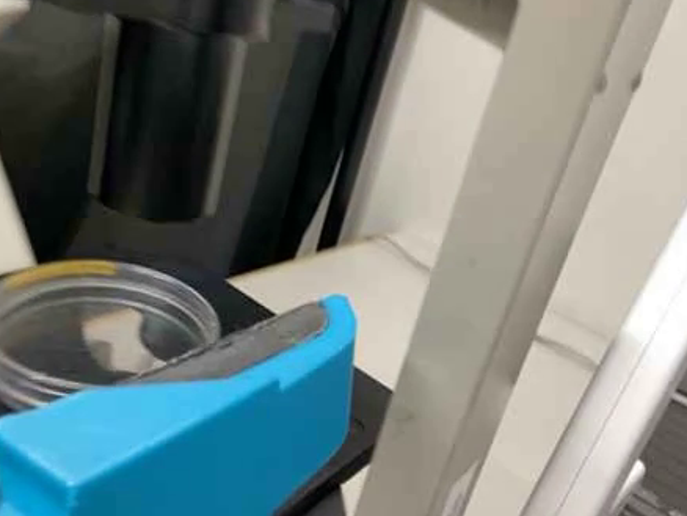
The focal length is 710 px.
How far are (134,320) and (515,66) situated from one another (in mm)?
241

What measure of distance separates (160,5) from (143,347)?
0.165 m

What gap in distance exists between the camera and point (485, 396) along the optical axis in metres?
0.192

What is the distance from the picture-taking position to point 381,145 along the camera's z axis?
1.072 meters

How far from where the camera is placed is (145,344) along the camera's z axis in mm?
332

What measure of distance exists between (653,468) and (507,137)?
28.3cm

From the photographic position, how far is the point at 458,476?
0.209 m

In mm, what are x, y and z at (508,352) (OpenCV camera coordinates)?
(44, 25, 191)

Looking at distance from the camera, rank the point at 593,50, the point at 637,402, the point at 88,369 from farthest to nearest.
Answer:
1. the point at 88,369
2. the point at 637,402
3. the point at 593,50

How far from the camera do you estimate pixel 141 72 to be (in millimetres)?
242

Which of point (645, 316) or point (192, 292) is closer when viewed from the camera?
point (645, 316)

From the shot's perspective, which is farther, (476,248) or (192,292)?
(192,292)

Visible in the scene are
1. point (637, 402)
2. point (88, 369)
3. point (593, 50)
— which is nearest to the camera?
point (593, 50)

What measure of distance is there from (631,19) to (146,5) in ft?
0.481

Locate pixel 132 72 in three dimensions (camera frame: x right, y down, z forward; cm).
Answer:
(-7.3, -6.4, 24.3)

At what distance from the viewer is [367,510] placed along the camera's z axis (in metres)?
0.215

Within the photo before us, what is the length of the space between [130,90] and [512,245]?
148mm

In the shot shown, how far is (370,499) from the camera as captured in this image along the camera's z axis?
0.700 ft

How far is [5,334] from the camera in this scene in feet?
1.005

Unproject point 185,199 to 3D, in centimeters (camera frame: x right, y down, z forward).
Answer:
(-5.8, -2.2, 26.1)

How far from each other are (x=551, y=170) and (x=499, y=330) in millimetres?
42

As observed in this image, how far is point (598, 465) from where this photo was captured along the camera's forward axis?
0.227 m
